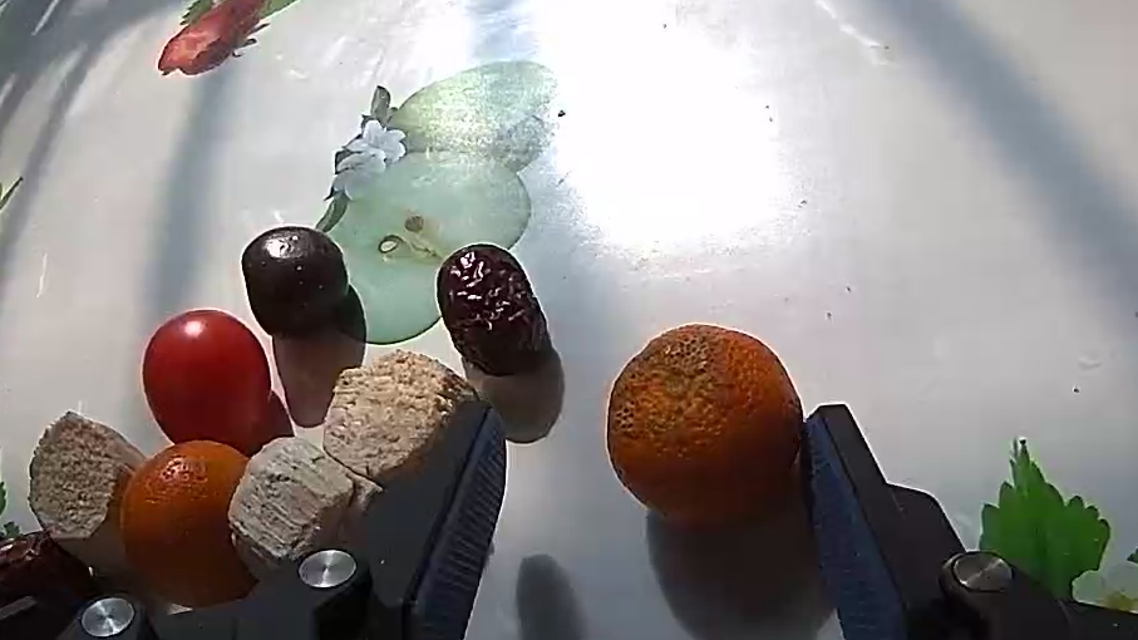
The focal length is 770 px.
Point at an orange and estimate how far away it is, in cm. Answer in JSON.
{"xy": [704, 409], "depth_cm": 10.7}
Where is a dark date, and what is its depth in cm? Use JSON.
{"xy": [494, 319], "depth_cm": 14.0}
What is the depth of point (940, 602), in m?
0.07
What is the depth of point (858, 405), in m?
0.13
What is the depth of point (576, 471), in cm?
13.2
